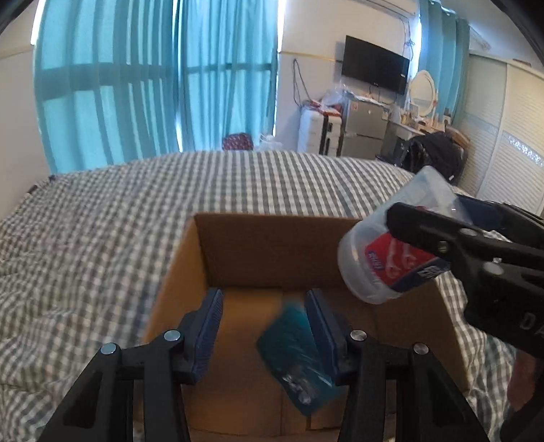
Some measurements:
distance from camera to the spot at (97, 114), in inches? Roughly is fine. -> around 27 inches
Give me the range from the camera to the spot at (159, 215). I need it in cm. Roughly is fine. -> around 34 centimetres
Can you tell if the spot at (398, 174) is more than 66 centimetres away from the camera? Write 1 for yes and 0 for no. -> 0
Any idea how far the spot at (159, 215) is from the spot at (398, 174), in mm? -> around 545 millimetres
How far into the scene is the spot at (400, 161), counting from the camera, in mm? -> around 1121 millimetres
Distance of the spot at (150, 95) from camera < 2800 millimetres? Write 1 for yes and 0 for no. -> 1
